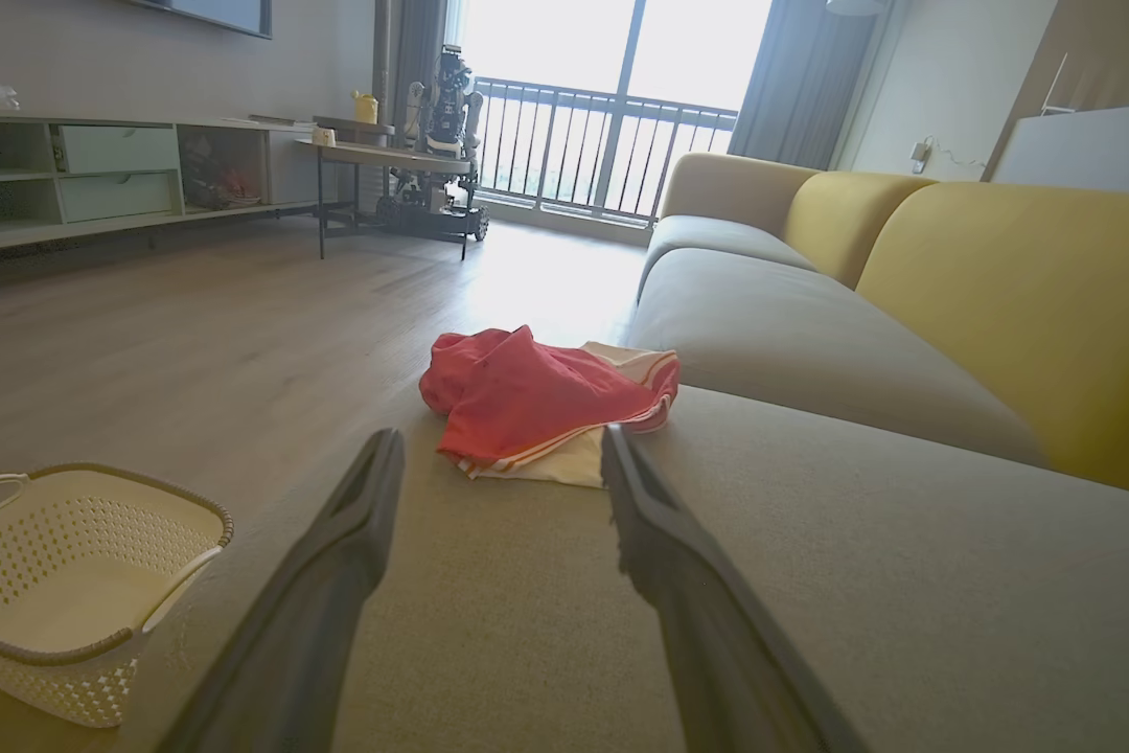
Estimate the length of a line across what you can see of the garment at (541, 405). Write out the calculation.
Physical span: about 20.3 cm
Edges: (421, 396), (667, 415)
Span in the image = sqrt((667 - 421)^2 + (415 - 396)^2) = 247 px
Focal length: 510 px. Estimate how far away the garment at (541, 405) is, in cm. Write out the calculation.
Depth = focal length * physical span / span in the image = 510 * 20.3 / 247 = 41.9 cm
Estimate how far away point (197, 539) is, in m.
0.62
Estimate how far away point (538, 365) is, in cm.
39.9
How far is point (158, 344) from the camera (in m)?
1.33
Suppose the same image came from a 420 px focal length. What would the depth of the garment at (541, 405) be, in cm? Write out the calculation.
Depth = focal length * physical span / span in the image = 420 * 20.3 / 247 = 34.5 cm
